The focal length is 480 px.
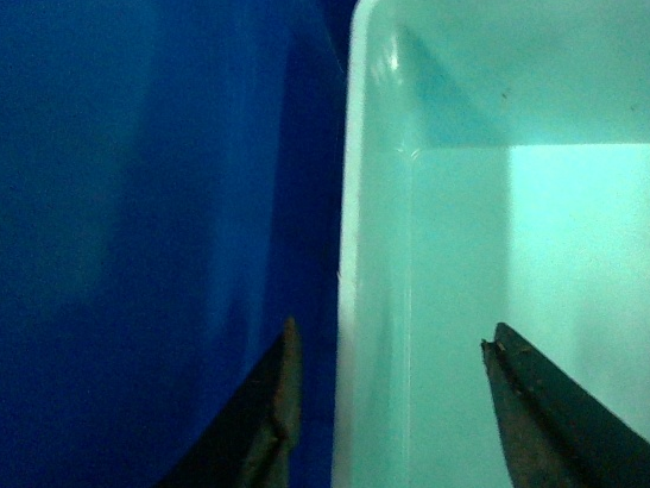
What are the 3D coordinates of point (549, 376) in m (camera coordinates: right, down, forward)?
(0.038, 0.022, 0.080)

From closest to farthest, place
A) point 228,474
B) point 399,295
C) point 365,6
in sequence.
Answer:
point 228,474 → point 365,6 → point 399,295

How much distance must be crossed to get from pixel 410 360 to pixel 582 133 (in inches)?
4.26

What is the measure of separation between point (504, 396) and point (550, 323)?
0.343 feet

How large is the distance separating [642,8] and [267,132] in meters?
0.109

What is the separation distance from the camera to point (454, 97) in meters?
0.157

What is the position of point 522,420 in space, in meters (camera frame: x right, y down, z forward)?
(0.035, 0.032, 0.084)

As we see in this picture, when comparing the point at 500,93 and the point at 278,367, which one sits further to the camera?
the point at 500,93

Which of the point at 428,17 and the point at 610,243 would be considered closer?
the point at 428,17

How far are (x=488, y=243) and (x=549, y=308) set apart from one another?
3.4 centimetres

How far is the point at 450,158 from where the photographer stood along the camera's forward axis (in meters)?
0.195

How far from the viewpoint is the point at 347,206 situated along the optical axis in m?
0.112

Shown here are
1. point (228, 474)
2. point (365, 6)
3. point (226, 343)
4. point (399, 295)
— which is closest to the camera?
point (228, 474)

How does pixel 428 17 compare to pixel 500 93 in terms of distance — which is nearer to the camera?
pixel 428 17

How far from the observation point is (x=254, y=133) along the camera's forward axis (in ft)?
0.496

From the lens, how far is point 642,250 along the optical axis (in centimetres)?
17.8

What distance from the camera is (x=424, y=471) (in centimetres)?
17.8

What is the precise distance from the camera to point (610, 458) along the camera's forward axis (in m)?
0.064

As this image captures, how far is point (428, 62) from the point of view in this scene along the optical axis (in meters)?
0.140

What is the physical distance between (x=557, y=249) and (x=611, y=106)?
5.6cm

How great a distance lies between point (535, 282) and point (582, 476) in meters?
0.126

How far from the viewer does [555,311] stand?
18.1cm

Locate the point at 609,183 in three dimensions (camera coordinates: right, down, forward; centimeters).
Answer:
(11.1, -2.3, 18.2)
